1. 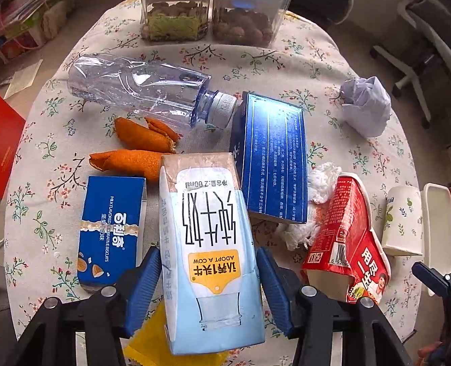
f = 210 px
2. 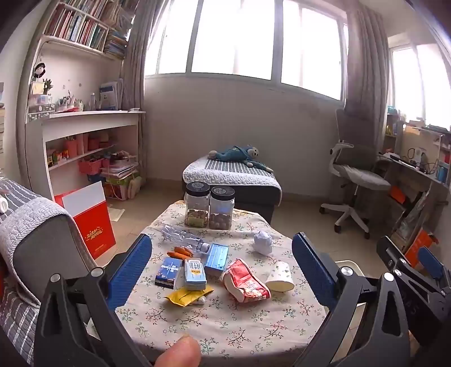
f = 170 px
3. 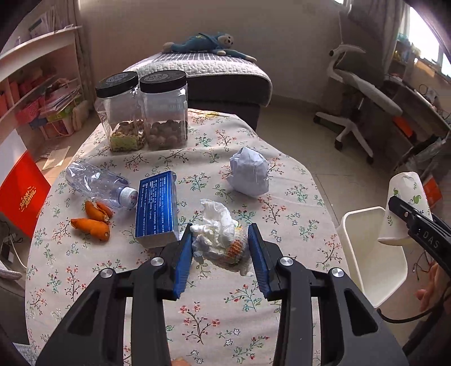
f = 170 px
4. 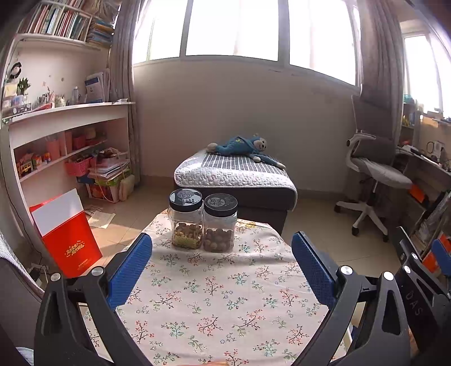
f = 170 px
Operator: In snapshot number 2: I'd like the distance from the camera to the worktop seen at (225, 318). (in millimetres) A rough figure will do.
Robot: approx. 333 mm
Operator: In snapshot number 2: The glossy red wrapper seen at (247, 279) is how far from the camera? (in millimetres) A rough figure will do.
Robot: approx. 424 mm
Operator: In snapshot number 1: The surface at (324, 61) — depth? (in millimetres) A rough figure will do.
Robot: approx. 275 mm
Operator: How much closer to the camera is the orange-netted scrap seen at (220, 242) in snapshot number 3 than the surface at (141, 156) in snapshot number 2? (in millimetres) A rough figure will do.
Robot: 1375 mm
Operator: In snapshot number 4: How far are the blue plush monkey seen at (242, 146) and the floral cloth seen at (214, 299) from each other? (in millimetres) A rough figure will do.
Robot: approx. 846 mm
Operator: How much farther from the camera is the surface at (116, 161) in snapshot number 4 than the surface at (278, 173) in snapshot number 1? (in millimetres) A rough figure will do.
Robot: 944 mm
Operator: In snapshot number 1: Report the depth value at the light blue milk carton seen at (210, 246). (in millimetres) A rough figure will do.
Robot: approx. 104 mm
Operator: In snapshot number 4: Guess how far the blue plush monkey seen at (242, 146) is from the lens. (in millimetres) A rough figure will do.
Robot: approx. 1017 mm
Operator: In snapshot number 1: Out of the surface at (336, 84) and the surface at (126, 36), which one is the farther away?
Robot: the surface at (336, 84)
